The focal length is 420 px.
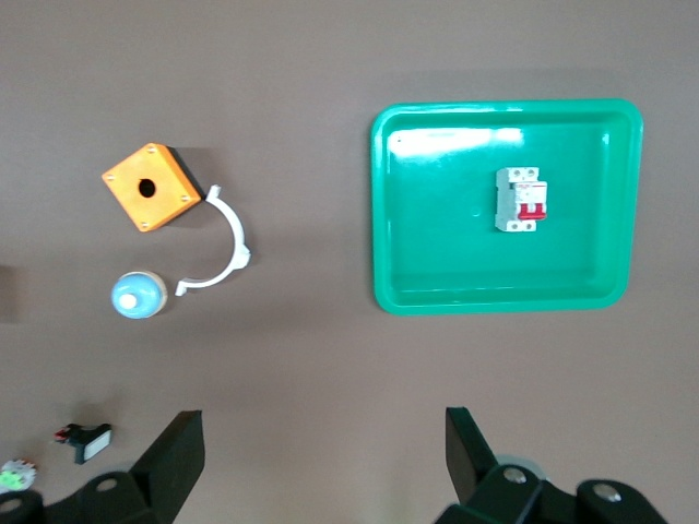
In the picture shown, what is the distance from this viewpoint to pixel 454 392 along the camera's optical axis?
23.78 inches

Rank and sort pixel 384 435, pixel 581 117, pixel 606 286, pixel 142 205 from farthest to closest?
1. pixel 384 435
2. pixel 606 286
3. pixel 581 117
4. pixel 142 205

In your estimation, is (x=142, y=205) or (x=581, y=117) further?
(x=581, y=117)

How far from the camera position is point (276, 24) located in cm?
50.5

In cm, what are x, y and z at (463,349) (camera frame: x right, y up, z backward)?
(15.6, -12.1, -59.2)

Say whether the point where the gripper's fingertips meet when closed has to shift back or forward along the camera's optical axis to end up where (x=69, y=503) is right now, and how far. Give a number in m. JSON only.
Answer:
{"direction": "back", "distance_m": 0.061}

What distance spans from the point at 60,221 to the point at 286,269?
0.984 feet

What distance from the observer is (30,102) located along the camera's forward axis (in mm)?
516

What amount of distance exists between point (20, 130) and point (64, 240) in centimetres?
14.4

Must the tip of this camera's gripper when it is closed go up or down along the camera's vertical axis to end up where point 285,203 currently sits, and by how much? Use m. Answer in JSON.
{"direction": "up", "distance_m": 0.138}

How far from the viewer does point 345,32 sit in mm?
509

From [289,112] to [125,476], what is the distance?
1.584ft

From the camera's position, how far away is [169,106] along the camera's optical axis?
0.521m

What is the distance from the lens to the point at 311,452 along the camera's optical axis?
0.619 meters

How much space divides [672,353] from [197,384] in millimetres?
678

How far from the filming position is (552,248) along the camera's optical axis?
566mm

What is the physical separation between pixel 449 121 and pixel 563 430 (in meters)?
0.475

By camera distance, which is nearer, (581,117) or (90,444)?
(581,117)

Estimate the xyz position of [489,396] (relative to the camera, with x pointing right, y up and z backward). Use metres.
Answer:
(0.199, -0.192, -0.607)

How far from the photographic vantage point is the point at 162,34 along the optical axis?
1.655 feet

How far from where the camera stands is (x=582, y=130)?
1.759 ft

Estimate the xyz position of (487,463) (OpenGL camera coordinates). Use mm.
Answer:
(37, -55, -114)

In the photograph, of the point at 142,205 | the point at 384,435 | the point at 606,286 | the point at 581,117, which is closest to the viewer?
the point at 142,205

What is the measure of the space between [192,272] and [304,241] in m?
0.155

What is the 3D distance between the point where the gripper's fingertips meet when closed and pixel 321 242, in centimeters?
40.5

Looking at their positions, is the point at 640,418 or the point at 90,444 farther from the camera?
the point at 640,418

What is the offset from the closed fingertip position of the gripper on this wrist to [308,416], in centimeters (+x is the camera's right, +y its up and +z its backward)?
(-5.2, -16.0, -44.3)
